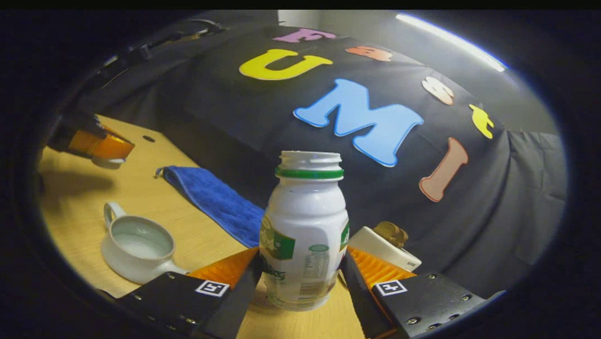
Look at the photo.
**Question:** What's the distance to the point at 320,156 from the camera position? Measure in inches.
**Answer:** 3.9in

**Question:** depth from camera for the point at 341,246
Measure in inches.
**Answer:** 4.0in

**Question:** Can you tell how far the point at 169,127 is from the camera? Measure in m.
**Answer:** 0.524m

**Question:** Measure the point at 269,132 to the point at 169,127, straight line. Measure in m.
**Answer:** 0.473m

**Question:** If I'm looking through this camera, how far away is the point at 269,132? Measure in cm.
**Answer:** 48.7cm

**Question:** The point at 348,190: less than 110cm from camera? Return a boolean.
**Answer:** true

